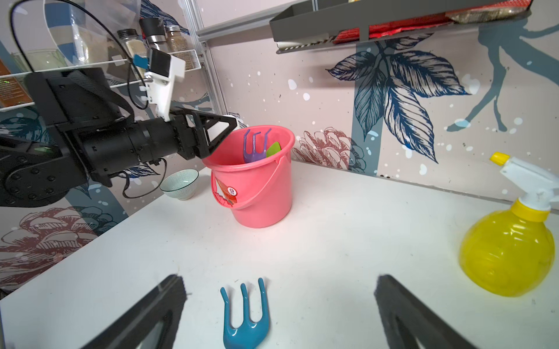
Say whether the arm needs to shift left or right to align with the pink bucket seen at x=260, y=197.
Left
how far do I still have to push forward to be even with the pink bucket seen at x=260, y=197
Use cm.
26.8 centimeters
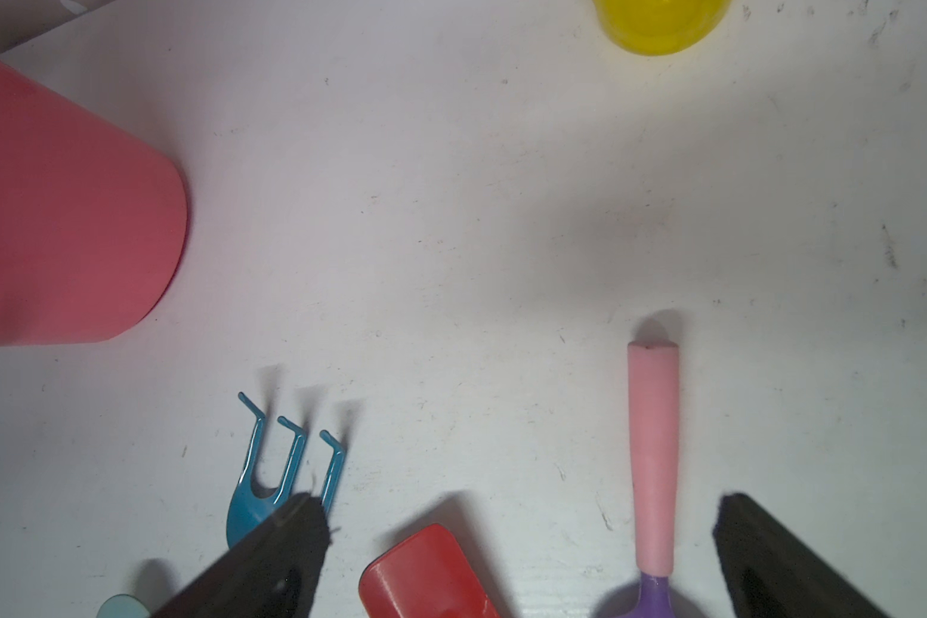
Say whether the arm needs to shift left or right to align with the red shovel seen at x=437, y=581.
Left
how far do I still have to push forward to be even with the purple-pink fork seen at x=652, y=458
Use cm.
7.6 centimeters
